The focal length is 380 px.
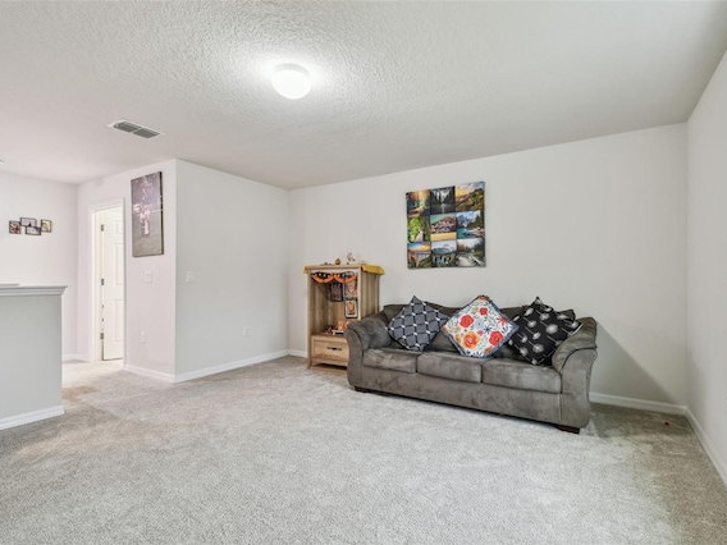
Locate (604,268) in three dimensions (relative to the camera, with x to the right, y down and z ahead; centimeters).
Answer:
(221, -4, 345)

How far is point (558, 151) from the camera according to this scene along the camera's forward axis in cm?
366

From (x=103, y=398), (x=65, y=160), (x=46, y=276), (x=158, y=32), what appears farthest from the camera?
(x=46, y=276)

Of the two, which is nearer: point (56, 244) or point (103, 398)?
point (103, 398)

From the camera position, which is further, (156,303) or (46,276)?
(46,276)

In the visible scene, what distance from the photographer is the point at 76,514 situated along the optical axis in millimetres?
1784

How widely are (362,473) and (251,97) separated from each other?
2.59m

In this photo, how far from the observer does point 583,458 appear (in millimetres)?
2339

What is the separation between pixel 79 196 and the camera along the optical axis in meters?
5.36

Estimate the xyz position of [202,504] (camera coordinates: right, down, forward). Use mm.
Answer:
(-788, 1141, 1859)

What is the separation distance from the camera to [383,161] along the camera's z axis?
424cm

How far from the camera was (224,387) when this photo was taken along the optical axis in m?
3.91

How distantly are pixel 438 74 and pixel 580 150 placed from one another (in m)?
1.94

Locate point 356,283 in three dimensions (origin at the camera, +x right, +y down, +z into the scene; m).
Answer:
(-0.09, 0.14, 4.77)

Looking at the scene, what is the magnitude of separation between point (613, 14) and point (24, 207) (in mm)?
6432

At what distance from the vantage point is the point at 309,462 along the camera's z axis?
229cm

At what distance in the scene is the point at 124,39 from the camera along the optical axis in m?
2.05

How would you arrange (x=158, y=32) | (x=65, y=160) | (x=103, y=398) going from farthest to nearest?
(x=65, y=160), (x=103, y=398), (x=158, y=32)

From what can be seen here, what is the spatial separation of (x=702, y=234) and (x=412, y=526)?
2.76m

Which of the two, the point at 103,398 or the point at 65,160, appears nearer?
the point at 103,398

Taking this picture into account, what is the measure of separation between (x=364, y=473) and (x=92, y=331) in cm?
477

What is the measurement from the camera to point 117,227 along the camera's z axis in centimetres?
544

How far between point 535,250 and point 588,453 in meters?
1.96
